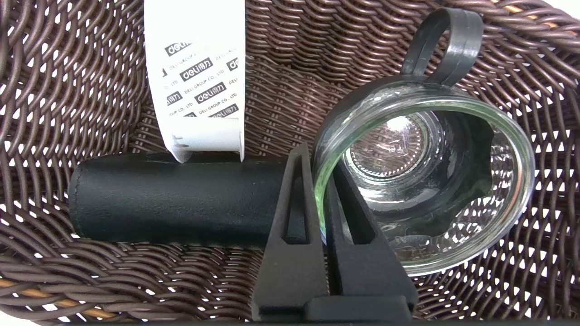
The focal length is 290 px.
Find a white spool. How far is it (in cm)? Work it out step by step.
Position in the image: (197, 77)
Endpoints: (149, 81), (244, 81)
Span in the image = 244 − 149 = 95 px
Actual span ≈ 3.7 cm
Depth = focal length × actual span / span in the image = 290 × 3.7 / 95 = 11.3 cm
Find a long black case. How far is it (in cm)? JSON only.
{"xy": [176, 199], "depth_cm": 14.6}
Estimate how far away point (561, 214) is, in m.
0.157
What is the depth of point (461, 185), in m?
0.164
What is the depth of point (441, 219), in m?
0.167
